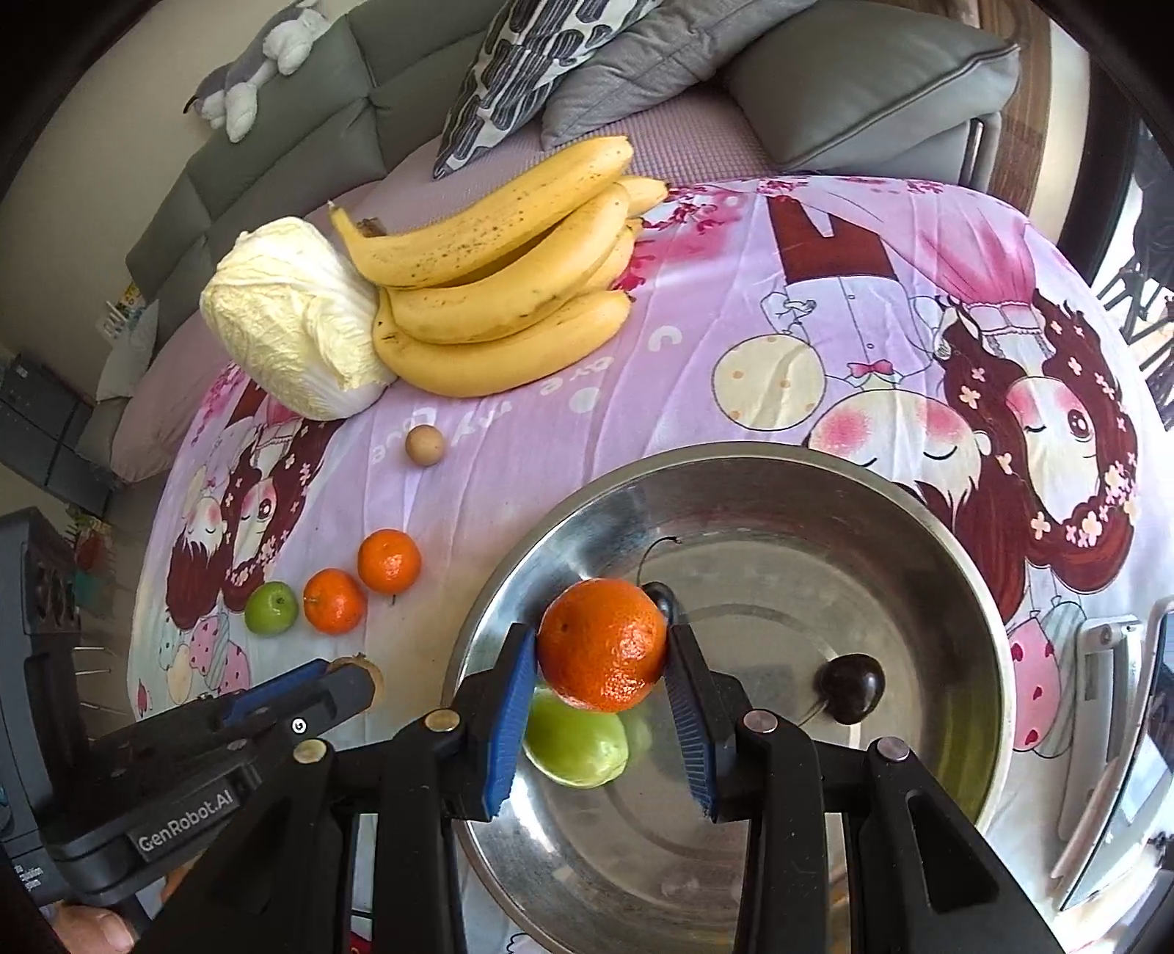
After a horizontal flip of the image, would the green fruit at <271, 610> sit on the left side of the tangerine at <601, 637>? no
If a background remover erased everything farther away than the nearer of the tangerine at <601, 637> and the green fruit at <271, 610>, would the tangerine at <601, 637> survive? yes
Were the photo reflected across its horizontal midline, where would the green fruit at <271, 610> end up, left or right? left
